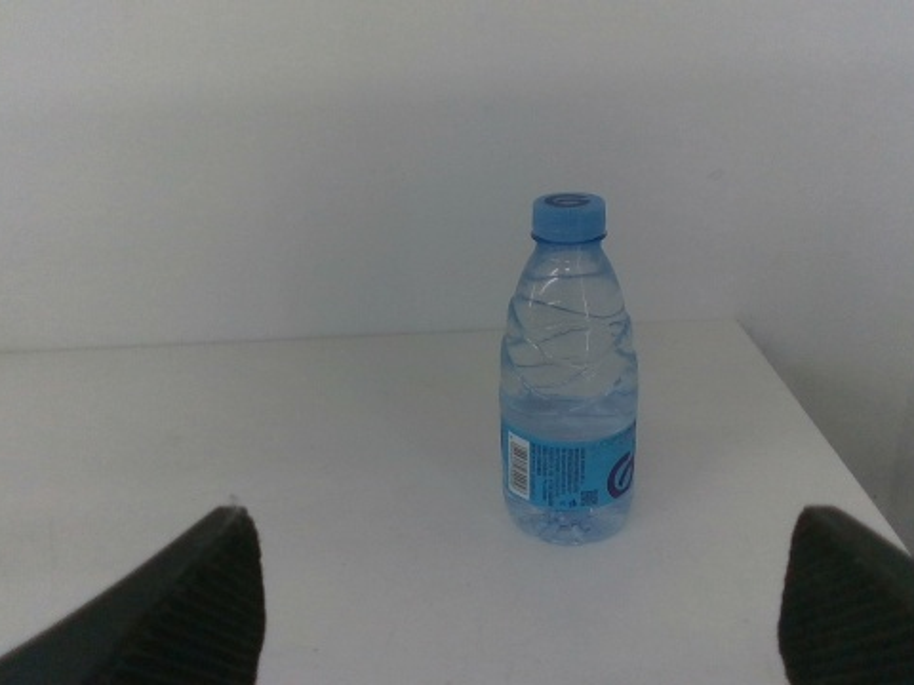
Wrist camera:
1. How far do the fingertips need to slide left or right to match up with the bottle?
3.3 cm to the right.
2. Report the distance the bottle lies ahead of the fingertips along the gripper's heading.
26.0 cm.
